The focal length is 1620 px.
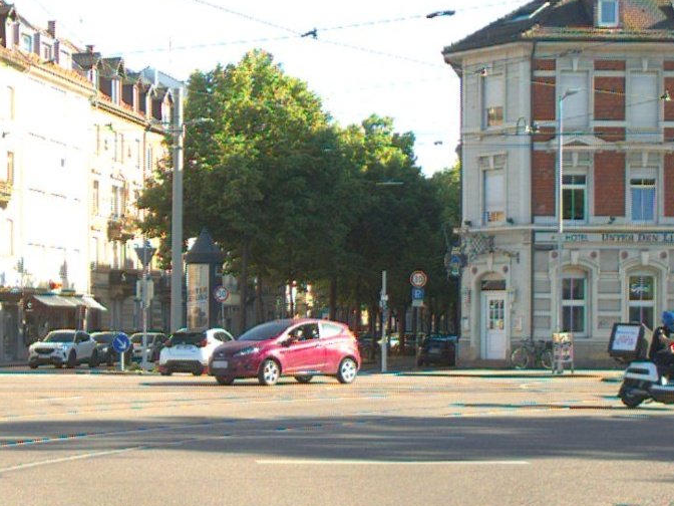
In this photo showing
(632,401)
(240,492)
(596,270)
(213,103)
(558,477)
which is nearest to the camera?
(240,492)

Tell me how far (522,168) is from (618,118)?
383cm

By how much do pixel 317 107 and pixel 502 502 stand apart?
57390mm

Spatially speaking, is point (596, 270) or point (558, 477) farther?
point (596, 270)

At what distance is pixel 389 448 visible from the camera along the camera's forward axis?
61.3ft

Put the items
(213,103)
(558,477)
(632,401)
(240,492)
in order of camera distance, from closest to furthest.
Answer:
(240,492), (558,477), (632,401), (213,103)

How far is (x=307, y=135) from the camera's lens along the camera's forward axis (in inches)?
2779

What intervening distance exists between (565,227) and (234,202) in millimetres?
14540

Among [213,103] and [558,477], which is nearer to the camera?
[558,477]

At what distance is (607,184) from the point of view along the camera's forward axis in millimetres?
59172

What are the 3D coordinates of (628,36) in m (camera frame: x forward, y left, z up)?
(58.86, -10.25, 7.28)

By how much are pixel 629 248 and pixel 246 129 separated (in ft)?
57.4

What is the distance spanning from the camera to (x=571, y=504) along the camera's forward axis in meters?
13.5

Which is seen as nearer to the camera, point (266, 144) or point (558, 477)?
point (558, 477)

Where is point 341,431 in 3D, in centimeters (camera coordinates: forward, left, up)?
(2095, -6, -220)

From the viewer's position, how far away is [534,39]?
58.3m

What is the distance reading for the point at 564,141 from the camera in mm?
58733

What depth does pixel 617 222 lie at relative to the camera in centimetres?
5904

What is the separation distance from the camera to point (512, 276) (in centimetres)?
5902

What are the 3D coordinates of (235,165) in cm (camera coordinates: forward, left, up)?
(6649, 418, 344)

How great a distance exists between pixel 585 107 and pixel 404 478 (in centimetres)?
4537

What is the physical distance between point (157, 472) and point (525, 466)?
3.95 meters

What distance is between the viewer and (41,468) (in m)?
15.5
